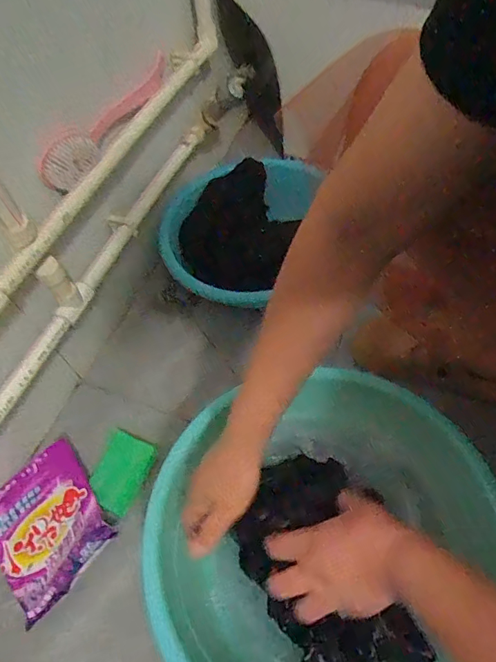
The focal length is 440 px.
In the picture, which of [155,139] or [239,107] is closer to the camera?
[155,139]

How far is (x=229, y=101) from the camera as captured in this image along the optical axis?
88.5cm

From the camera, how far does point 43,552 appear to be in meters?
0.59

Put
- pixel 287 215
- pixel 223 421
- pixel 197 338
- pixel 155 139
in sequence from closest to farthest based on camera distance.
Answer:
pixel 223 421 < pixel 155 139 < pixel 197 338 < pixel 287 215

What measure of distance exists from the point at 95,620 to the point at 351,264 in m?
0.56

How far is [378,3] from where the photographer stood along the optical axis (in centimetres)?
86.3

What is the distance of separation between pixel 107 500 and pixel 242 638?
26.1 cm

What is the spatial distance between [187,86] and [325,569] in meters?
0.76

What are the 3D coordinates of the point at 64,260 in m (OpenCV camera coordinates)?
(-0.281, -0.107, 0.668)

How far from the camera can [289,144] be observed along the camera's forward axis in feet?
3.33

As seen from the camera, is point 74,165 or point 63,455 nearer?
point 74,165

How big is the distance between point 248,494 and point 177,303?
0.52 meters

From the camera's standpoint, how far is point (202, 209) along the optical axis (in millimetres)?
883

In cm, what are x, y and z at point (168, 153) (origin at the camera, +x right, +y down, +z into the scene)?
(-14.0, -31.1, 76.5)

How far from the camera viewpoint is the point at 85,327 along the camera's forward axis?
0.81 m

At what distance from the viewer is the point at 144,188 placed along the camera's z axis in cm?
72.6

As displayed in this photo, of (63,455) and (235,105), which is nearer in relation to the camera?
(63,455)

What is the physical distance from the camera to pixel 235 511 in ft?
1.36

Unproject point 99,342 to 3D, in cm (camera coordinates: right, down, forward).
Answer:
(-28.1, 2.2, 82.4)

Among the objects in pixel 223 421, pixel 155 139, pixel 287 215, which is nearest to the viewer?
pixel 223 421

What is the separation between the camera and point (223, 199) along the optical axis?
904 mm

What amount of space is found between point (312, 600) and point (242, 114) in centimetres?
89.6

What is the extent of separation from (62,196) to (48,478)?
0.41 meters
